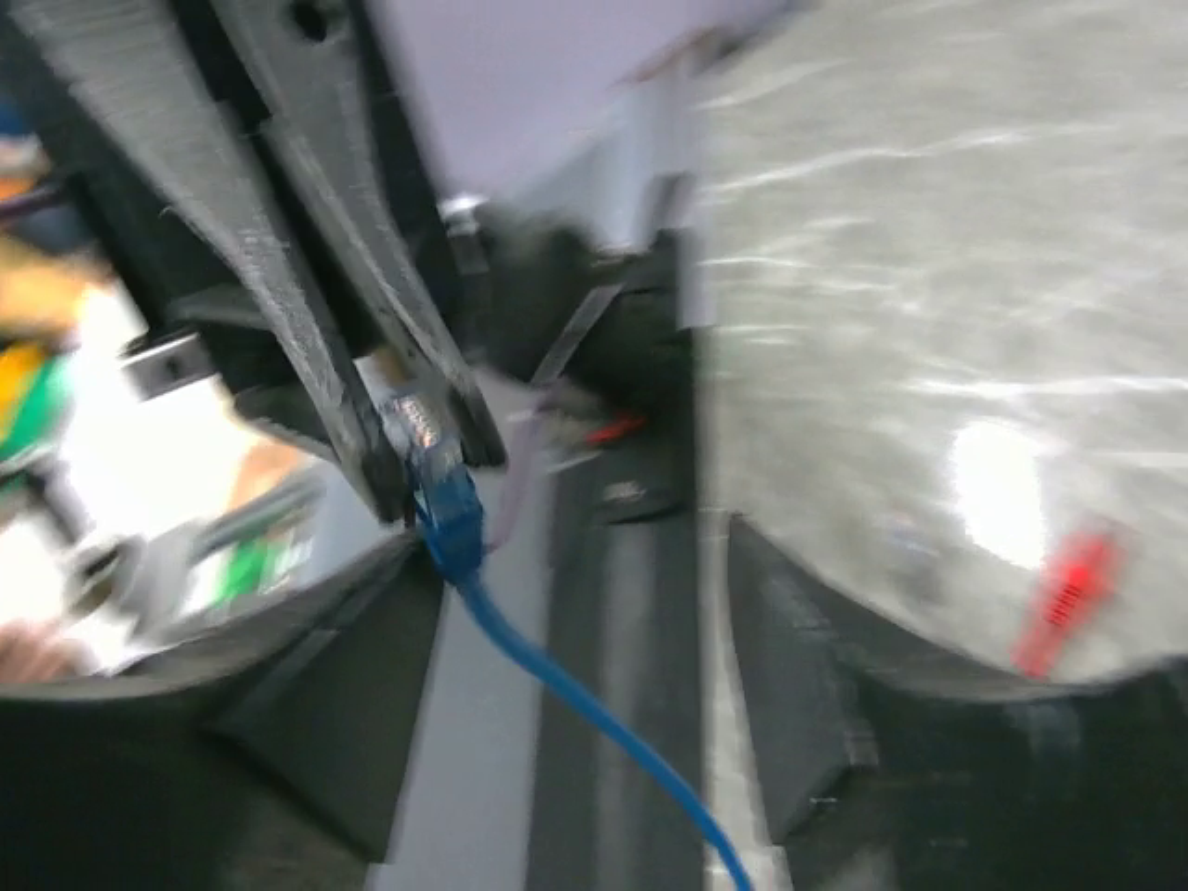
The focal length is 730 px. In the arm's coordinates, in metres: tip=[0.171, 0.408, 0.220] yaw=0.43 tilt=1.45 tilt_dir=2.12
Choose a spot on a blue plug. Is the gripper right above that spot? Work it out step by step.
Blue plug: pixel (446, 507)
Spot straight below the gripper: (959, 689)
Error right in the image ≈ 0.015 m (as if seen from straight overhead; perspective puts the point's pixel left of the landing spot)
Error up in the image ≈ -0.013 m (as if seen from straight overhead; perspective puts the point's pixel above the landing spot)
Image right, in the arm's axes = (cos(yaw), sin(yaw)) = (cos(0.43), sin(0.43)) = (0.909, 0.417)
Image up, in the arm's axes = (-sin(yaw), cos(yaw)) = (-0.417, 0.909)
Move = error right × image right + error up × image up = 0.015 × (0.909, 0.417) + (-0.013) × (-0.417, 0.909) = (0.019, -0.006) m
New position = tip + move = (0.171, 0.408) + (0.019, -0.006) = (0.190, 0.402) m
Length of the move = √(0.019² + (-0.006)²) = 0.01992 m
Lined up (within 0.02 m)? 0.01992 < 0.02, so yes
